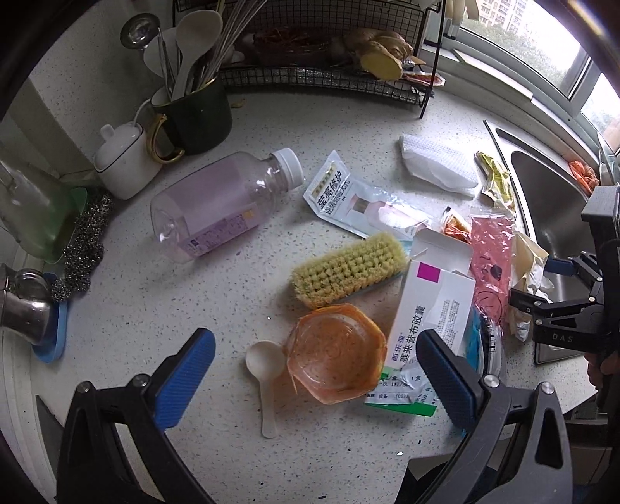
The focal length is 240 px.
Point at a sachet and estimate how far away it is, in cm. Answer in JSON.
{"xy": [341, 194], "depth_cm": 22.5}
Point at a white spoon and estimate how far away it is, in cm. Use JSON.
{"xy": [266, 368], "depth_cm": 16.4}
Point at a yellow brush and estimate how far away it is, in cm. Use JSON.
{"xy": [349, 271], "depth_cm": 17.2}
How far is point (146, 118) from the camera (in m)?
0.186
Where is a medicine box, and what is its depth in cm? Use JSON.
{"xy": [430, 310], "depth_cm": 14.6}
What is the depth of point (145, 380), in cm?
6.3
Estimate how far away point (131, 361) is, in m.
0.166
